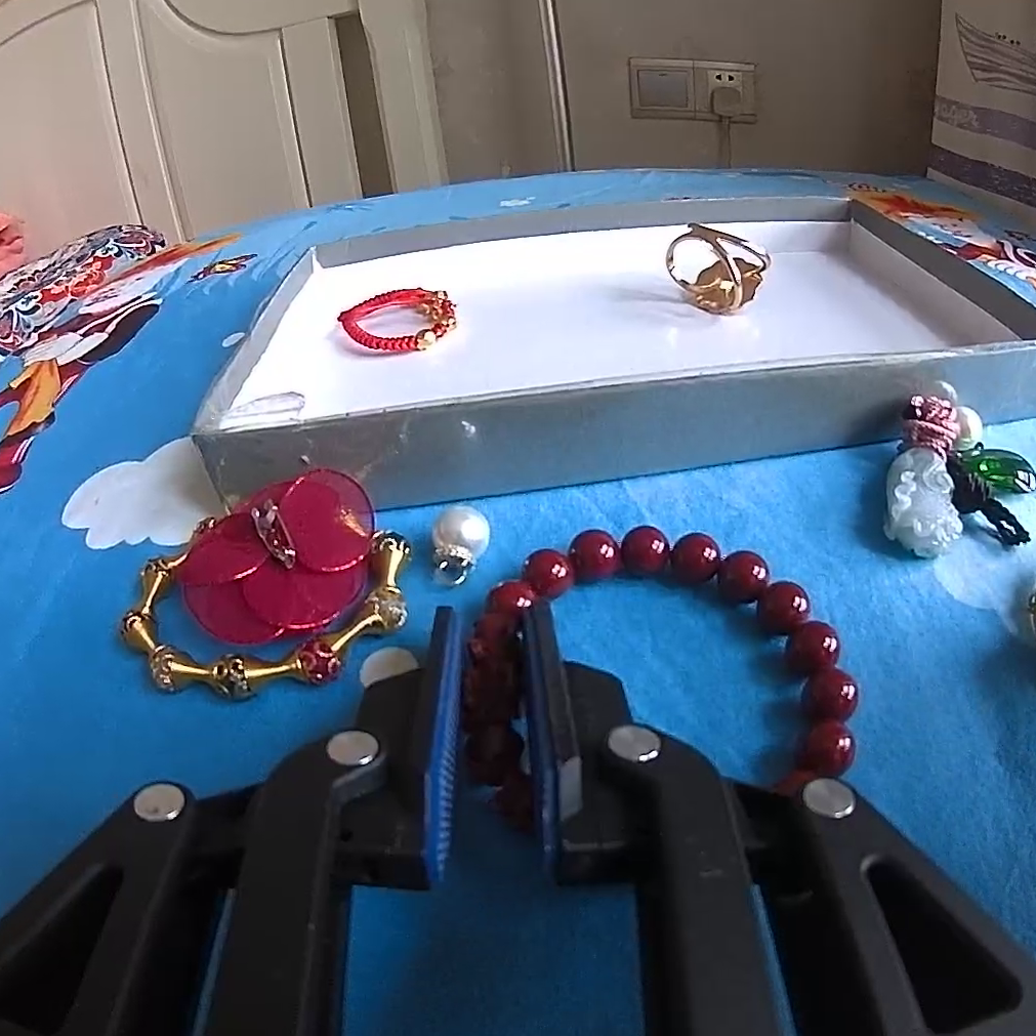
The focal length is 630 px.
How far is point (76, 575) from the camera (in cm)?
16.4
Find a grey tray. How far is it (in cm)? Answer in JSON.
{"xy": [597, 429], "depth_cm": 15.9}
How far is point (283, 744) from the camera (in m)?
0.116
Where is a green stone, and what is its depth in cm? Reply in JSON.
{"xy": [1002, 470], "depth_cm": 14.0}
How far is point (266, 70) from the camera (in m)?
0.717
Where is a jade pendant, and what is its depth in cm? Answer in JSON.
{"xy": [919, 504], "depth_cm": 13.1}
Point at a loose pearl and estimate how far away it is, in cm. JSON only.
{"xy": [461, 537], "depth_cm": 14.8}
